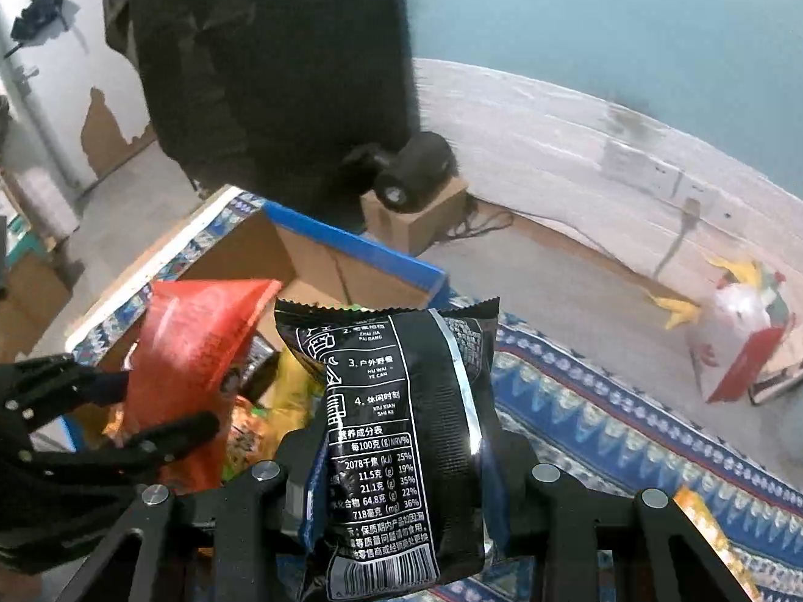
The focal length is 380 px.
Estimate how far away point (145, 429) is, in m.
0.139
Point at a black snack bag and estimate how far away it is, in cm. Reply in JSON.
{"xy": [383, 505], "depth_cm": 8.3}
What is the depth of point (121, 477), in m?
0.112
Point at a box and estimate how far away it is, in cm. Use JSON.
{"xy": [410, 233], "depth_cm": 88.0}
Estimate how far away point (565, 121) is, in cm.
67.6
